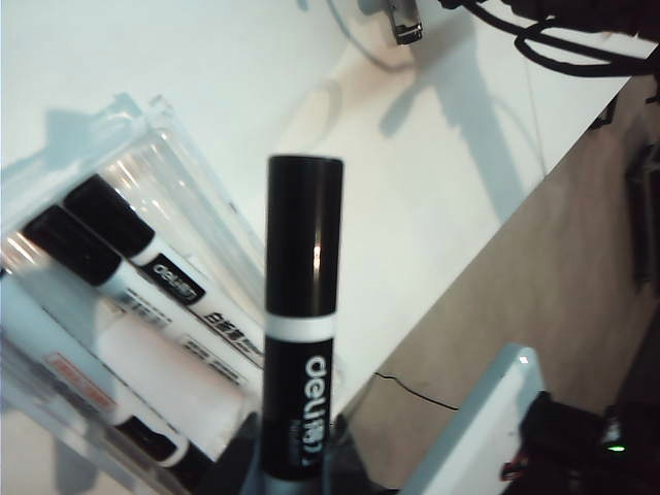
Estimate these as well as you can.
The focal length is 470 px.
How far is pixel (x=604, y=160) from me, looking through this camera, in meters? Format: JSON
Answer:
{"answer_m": 2.554}
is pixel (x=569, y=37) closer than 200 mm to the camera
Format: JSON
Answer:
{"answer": false}
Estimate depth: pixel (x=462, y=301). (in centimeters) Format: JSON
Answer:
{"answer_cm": 172.5}
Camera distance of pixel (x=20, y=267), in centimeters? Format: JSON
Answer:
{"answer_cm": 16.6}
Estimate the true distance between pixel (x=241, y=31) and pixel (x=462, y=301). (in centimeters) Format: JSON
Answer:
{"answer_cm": 161.3}
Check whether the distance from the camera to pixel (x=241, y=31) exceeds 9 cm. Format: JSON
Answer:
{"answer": true}
